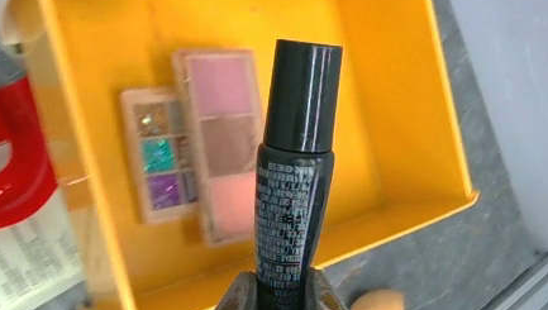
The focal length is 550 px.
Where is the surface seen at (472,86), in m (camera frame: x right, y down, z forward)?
(0.218, -0.074, 0.605)

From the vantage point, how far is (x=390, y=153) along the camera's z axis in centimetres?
36.7

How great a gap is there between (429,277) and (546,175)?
0.723ft

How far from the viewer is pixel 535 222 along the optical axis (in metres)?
0.662

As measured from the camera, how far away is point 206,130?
29.6cm

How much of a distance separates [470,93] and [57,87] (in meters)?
0.485

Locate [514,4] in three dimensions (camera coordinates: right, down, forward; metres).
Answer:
(0.259, -0.161, 0.601)

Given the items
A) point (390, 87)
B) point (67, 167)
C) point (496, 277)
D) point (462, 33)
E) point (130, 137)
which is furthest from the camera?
point (462, 33)

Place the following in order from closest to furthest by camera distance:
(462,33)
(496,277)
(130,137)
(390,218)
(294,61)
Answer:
(294,61)
(130,137)
(390,218)
(496,277)
(462,33)

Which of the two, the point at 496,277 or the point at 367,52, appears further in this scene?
the point at 496,277

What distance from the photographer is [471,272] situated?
1.837 feet

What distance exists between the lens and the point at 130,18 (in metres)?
0.302

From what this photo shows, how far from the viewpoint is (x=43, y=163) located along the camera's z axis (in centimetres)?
34.5

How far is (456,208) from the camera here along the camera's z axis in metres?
0.314

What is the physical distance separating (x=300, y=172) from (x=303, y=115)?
0.013 m

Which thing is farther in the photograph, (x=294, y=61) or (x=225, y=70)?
(x=225, y=70)

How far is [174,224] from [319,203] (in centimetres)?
18.1

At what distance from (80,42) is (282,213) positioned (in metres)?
0.201

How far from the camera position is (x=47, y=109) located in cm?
24.7

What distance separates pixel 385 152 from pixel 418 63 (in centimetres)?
6.4

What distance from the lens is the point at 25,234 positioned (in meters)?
0.344

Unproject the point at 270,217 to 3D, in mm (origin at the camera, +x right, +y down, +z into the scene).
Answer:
(-1, 15, 128)
